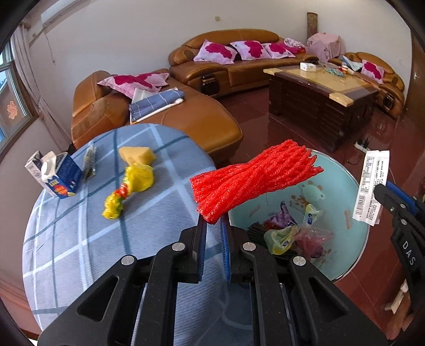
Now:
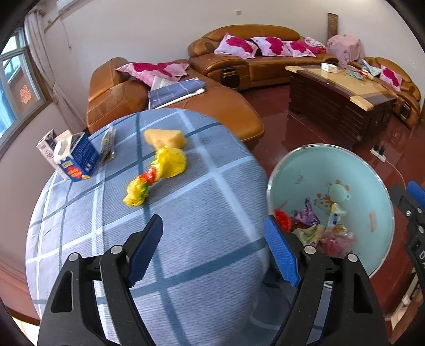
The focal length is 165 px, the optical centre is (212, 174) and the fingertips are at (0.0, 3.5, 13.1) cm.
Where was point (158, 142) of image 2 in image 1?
[129, 159]
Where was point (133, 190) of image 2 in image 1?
[109, 205]
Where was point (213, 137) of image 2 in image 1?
[180, 151]
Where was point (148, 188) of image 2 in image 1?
[122, 202]
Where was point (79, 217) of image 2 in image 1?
[68, 231]
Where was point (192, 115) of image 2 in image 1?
[163, 130]
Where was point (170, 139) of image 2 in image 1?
[140, 156]
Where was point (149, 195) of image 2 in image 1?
[124, 208]
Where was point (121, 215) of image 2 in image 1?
[102, 227]
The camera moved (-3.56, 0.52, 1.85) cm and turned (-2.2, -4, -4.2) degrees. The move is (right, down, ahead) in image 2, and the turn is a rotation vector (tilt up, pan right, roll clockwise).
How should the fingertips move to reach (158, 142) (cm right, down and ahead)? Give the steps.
Same point in image 1: (129, 159)
Lens distortion: too large to triangulate
Depth ~ 24.7 cm
Right of the camera ~ -8.7 cm
Down from the camera ~ -5.2 cm
From the fingertips = (right, down, depth) - fingertips = (-8.7, -5.2, 24.7) - (0.0, 3.5, 13.1) = (-8.7, -8.7, 11.6) cm
Would the fingertips close on that exact spot? no
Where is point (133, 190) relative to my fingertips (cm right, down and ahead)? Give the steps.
Same point in image 1: (109, 205)
Lens distortion: too large to triangulate
Depth ~ 20.2 cm
Right of the camera ~ -10.7 cm
Down from the camera ~ 2.1 cm
From the fingertips = (right, down, depth) - fingertips = (-10.7, 2.1, 20.2) - (0.0, 3.5, 13.1) = (-10.7, -1.4, 7.1) cm
Would the fingertips close on that exact spot? no
